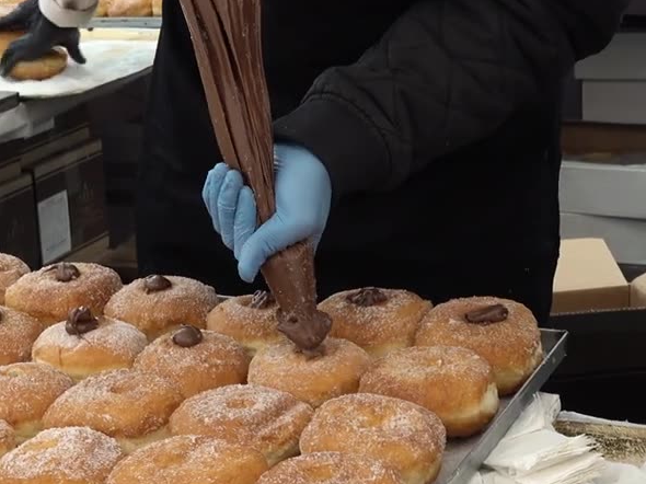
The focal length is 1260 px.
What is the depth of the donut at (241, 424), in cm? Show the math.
Opposite edges: (174, 410), (298, 451)
True size: about 17.6 cm
Size in the image = sqrt((298 - 174)^2 + (451 - 410)^2) = 131 px
Depth = focal length * true size / size in the image = 1260 * 17.6 / 131 = 169.3 cm
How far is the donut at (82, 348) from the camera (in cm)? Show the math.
Opposite edges: (48, 327), (132, 364)
True size: about 14.2 cm
Size in the image = sqrt((132 - 48)^2 + (364 - 327)^2) = 92 px
Depth = focal length * true size / size in the image = 1260 * 14.2 / 92 = 194.5 cm
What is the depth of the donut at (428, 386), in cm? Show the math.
Opposite edges: (377, 359), (493, 417)
True size: about 17.9 cm
Size in the image = sqrt((493 - 377)^2 + (417 - 359)^2) = 130 px
Depth = focal length * true size / size in the image = 1260 * 17.9 / 130 = 173.5 cm
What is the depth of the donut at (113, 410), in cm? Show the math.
Opposite edges: (54, 400), (166, 431)
True size: about 16.1 cm
Size in the image = sqrt((166 - 54)^2 + (431 - 400)^2) = 116 px
Depth = focal length * true size / size in the image = 1260 * 16.1 / 116 = 174.9 cm
